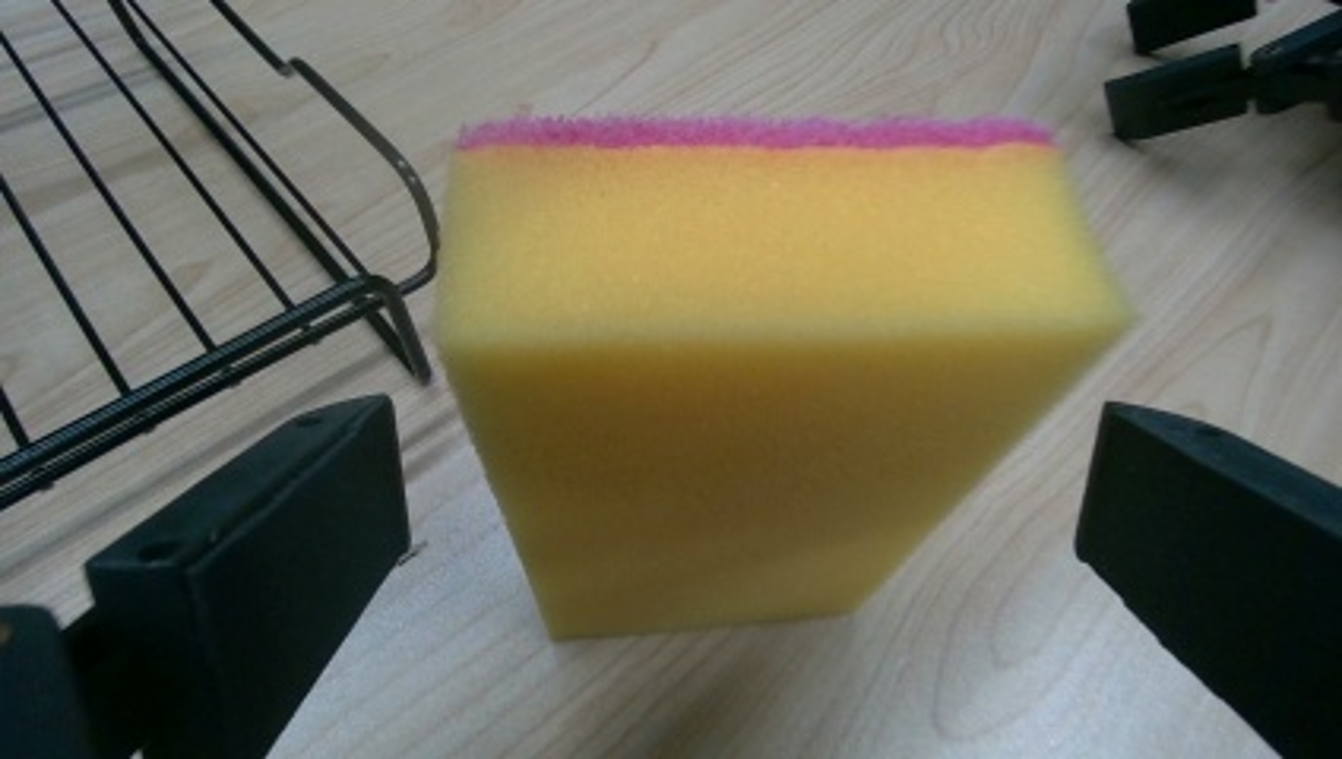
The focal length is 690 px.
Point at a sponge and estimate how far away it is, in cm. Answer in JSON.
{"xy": [777, 311], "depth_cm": 6.5}
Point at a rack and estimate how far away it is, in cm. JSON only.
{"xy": [235, 346], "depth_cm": 13.1}
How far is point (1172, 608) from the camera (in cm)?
7.7
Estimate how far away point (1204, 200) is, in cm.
24.6
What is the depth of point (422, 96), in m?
0.25
